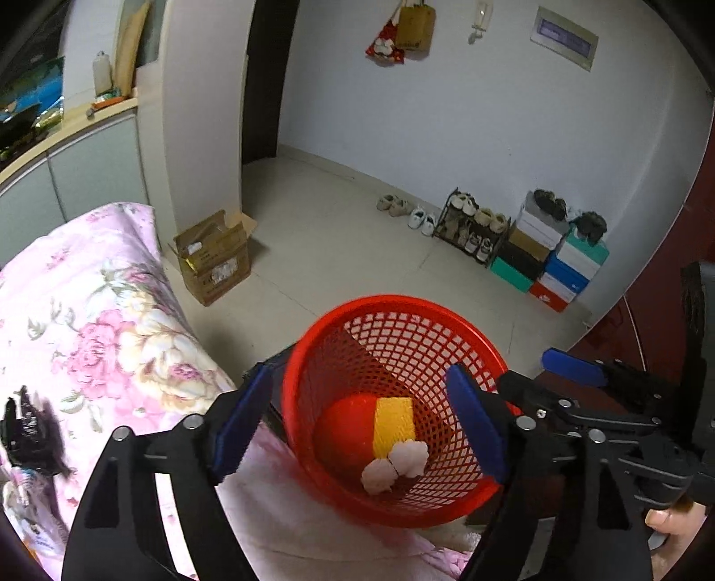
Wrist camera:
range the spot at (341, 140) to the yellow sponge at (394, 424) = 2002 millimeters
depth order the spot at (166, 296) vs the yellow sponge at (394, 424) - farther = The yellow sponge at (394, 424)
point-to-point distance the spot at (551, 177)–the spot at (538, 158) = 134 millimeters
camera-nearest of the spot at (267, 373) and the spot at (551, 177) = The spot at (267, 373)
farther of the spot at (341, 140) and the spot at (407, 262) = The spot at (341, 140)
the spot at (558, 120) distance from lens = 990 millimeters
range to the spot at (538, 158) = 1202 millimeters
